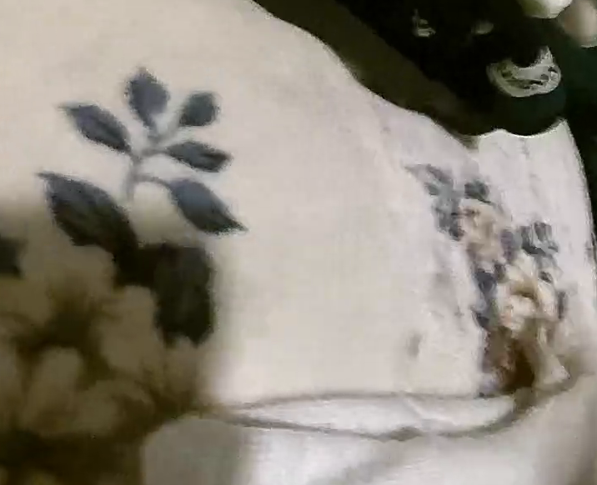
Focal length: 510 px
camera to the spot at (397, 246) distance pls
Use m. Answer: 0.247
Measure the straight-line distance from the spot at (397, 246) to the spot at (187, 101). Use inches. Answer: 4.6
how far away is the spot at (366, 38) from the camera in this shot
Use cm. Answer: 26.0
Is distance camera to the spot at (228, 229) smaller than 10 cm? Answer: no
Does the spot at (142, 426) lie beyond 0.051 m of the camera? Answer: yes
